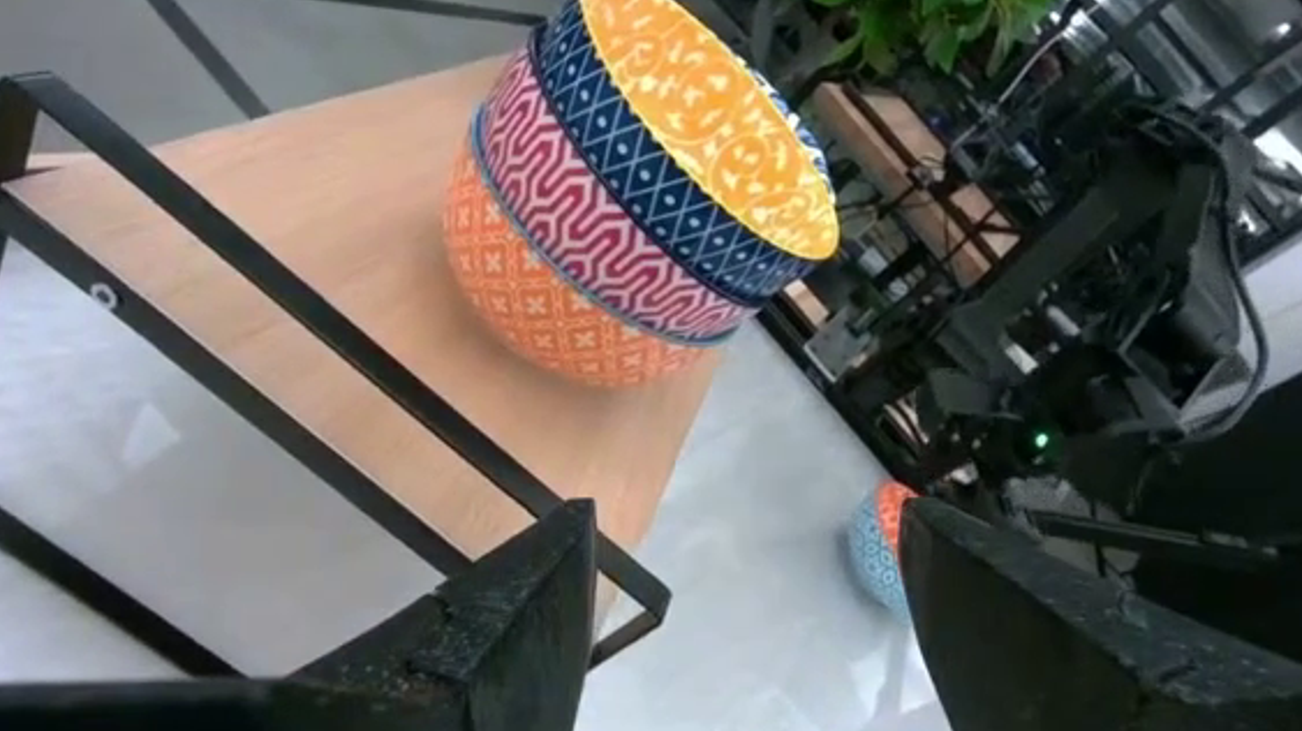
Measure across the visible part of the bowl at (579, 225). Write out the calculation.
True span: about 9.8 cm
Edges: (490, 98), (697, 338)
Apparent span = sqrt((697 - 490)^2 + (338 - 98)^2) = 317 px
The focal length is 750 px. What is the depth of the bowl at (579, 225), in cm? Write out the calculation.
Distance = focal length * true span / apparent span = 750 * 9.8 / 317 = 23.2 cm
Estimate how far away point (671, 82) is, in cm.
26.8
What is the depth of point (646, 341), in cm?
24.1
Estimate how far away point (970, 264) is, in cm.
247.7
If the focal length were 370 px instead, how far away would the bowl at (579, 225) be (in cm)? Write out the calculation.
Distance = focal length * true span / apparent span = 370 * 9.8 / 317 = 11.4 cm
